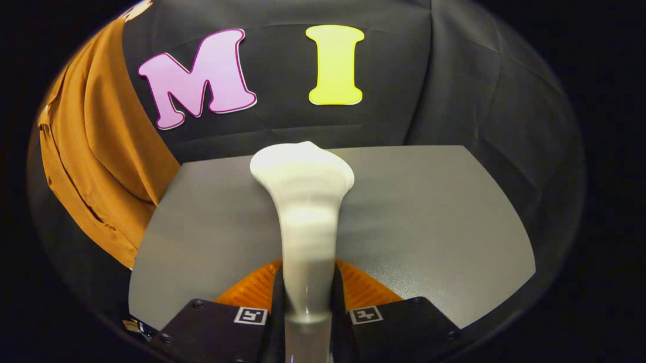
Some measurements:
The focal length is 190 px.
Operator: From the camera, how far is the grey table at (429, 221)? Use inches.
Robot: 7.4in
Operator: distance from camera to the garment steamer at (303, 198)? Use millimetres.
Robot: 174mm
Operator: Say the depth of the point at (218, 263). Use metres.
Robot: 0.156m
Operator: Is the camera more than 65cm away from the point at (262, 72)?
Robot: No
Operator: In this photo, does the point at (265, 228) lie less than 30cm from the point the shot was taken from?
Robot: Yes
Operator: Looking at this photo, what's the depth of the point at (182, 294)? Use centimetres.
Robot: 12.2cm
